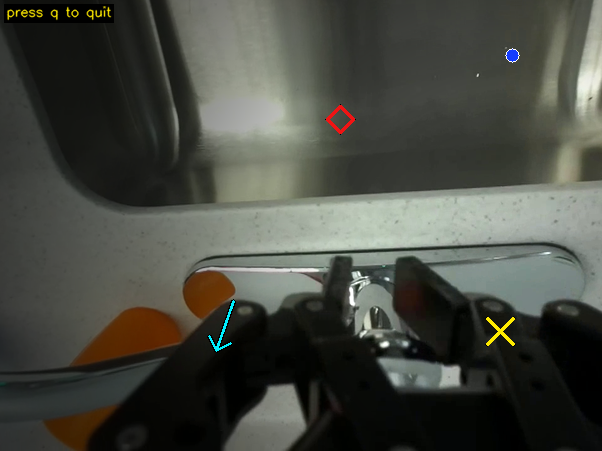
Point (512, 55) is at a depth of 14.6 inches.
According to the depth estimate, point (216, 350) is 4.1 inches from the camera.
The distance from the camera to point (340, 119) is 15.9 inches.
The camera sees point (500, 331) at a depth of 4.5 inches.
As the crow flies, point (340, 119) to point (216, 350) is 12.9 inches.
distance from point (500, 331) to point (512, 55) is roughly 12.8 inches
